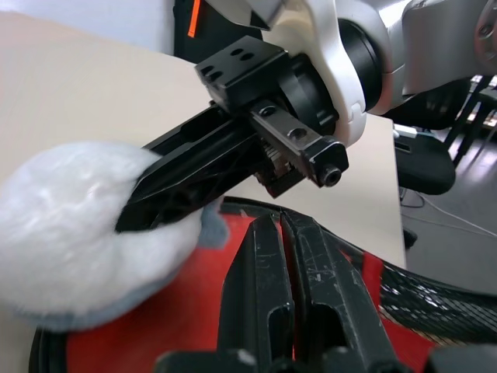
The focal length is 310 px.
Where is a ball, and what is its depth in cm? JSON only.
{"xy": [70, 224], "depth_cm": 9.6}
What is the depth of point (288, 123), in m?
0.107
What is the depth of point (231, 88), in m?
0.115
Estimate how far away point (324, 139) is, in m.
0.098
